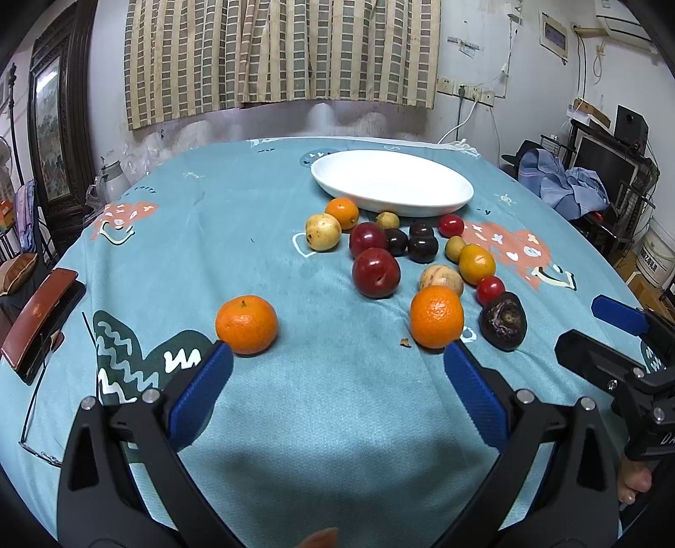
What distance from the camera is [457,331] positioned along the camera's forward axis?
0.16 metres

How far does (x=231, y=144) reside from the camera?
62.4 cm

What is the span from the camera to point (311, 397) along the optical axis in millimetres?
145

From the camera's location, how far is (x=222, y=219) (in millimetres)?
309

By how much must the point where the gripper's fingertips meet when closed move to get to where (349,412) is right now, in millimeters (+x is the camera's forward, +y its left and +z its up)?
(6, -8, -51)

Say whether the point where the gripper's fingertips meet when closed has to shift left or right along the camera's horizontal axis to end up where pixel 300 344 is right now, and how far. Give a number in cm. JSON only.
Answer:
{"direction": "left", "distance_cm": 2.6}

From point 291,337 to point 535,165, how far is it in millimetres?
1297

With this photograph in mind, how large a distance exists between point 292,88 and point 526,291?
103.8cm

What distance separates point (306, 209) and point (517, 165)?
3.833 ft

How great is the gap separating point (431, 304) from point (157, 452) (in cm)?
16.6

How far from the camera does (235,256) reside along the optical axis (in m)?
0.25

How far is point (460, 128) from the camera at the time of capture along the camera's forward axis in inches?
42.12

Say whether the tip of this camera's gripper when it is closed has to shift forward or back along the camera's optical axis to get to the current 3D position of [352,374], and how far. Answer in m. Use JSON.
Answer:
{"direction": "forward", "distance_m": 0.027}

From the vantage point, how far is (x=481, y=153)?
1.15 m

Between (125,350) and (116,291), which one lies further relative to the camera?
(116,291)

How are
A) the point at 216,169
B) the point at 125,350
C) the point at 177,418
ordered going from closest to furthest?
the point at 177,418
the point at 125,350
the point at 216,169

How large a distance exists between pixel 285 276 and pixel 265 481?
17.3cm

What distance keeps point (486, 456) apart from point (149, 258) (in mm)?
353

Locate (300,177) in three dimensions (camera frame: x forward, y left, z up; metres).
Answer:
(0.426, 0.063, 0.154)

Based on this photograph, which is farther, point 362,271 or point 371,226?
point 371,226

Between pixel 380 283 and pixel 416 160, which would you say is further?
pixel 416 160

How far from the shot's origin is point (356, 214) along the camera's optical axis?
0.944 feet

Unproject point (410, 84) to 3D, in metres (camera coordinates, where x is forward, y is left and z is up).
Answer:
(0.868, -0.311, 0.775)

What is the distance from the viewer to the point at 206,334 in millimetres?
178

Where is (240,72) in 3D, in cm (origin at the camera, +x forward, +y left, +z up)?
(73.3, 37.2, 74.8)

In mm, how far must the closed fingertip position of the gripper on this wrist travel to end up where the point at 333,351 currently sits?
49

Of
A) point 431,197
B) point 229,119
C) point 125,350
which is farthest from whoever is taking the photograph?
point 229,119
